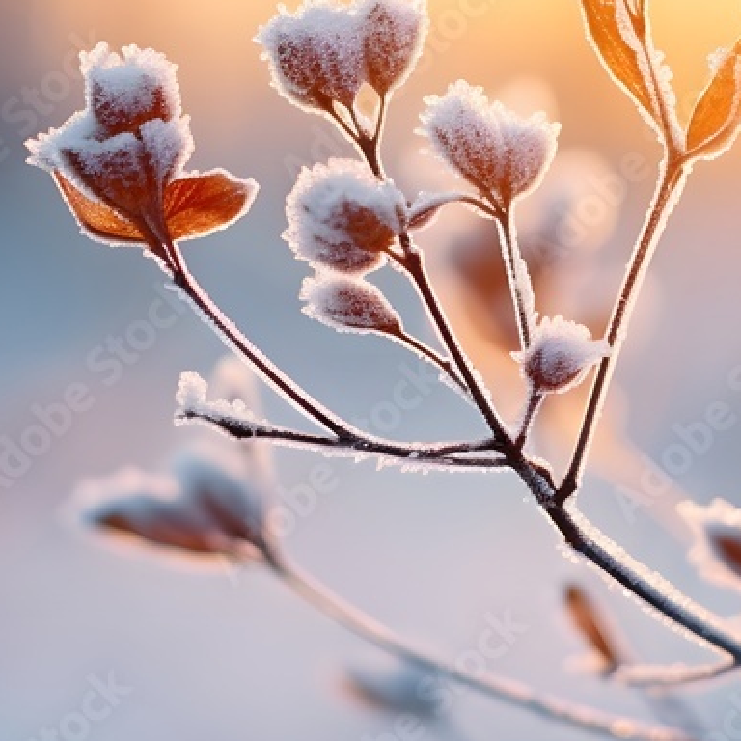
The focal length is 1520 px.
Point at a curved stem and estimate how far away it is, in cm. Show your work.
Position in the image: (620, 313)
Endpoints: (562, 498), (674, 159)
Size in the image = sqrt((674 - 562)^2 + (498 - 159)^2) = 357 px
Actual size: about 2.7 cm
Depth = focal length * actual size / size in the image = 1520 * 2.7 / 357 = 11.5 cm
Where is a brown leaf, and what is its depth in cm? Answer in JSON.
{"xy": [732, 80], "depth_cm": 11.7}
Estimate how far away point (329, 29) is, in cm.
12.6
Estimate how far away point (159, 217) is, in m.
0.128
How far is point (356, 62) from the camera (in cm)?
12.7
